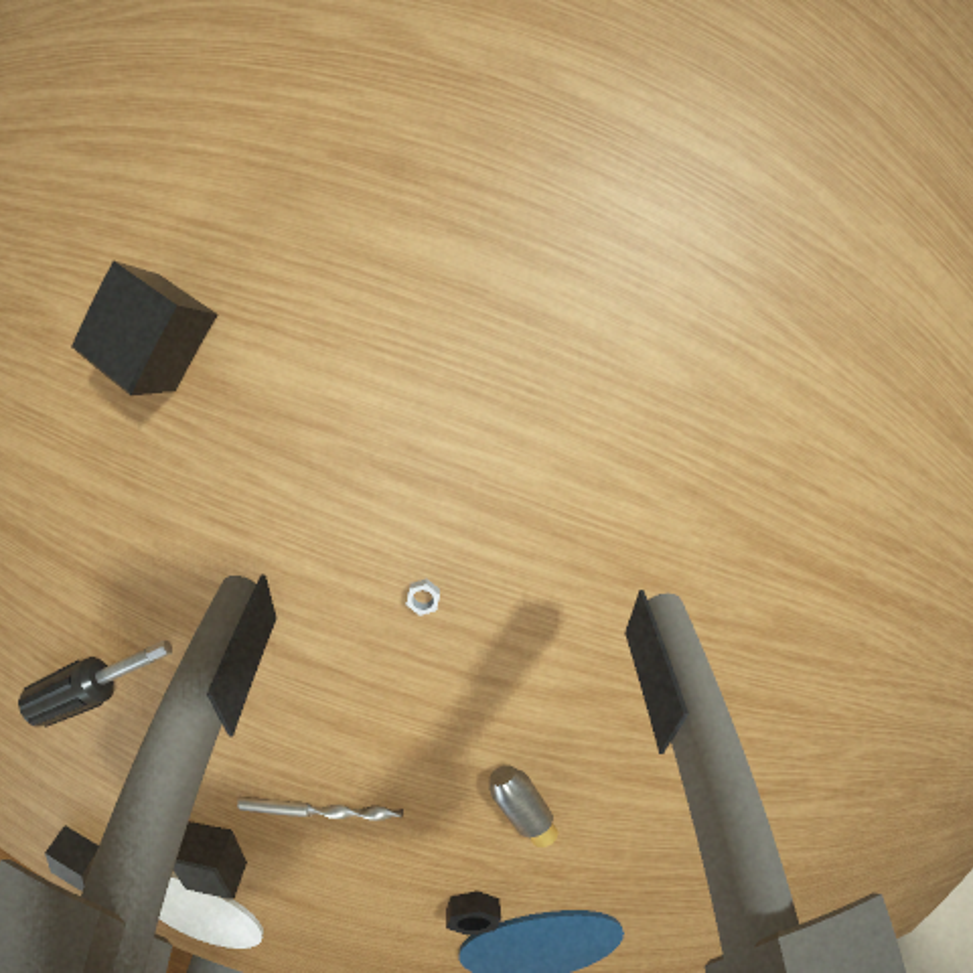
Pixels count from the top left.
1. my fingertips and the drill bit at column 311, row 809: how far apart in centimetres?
13.7 cm
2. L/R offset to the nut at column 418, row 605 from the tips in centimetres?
1.2 cm to the left
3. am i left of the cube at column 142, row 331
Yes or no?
no
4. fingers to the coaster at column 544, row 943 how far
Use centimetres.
26.3 cm
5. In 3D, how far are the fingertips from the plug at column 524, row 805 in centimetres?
10.7 cm
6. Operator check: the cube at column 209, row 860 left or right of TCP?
left
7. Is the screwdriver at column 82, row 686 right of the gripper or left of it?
left
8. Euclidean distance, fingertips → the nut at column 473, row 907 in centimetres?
19.2 cm
